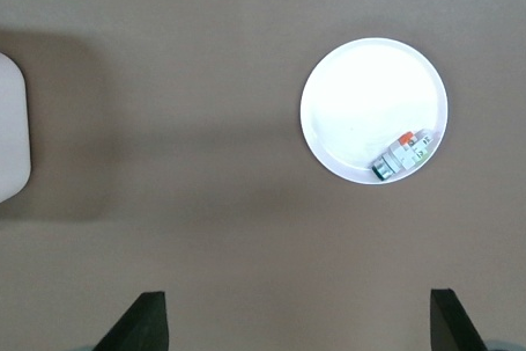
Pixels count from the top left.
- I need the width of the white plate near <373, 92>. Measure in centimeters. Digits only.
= 18.7
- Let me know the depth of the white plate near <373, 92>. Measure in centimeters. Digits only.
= 57.3
